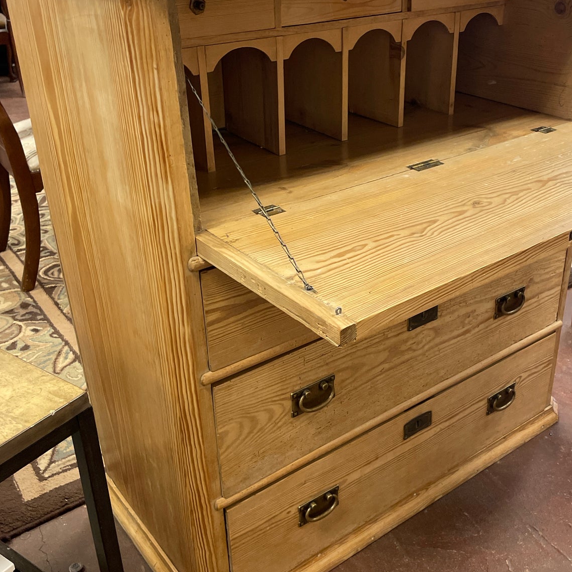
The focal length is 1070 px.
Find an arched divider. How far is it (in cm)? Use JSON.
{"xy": [247, 89], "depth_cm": 214.8}
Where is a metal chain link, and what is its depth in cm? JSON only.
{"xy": [253, 191], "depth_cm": 179.5}
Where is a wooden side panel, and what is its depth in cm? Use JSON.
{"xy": [127, 242], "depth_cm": 189.5}
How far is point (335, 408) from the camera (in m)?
2.11
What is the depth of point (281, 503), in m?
2.11
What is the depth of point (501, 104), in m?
2.50
